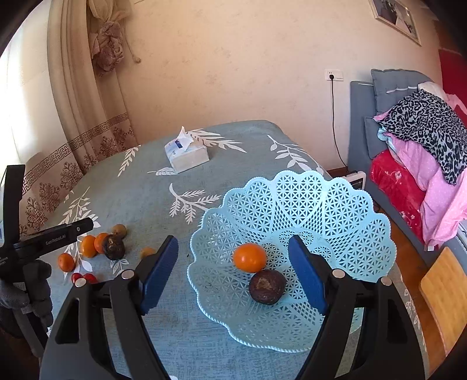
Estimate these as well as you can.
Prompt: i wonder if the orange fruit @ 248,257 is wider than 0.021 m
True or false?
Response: True

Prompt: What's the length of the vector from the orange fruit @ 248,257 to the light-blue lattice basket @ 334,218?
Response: 0.123 m

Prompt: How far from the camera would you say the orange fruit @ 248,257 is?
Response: 0.176 m

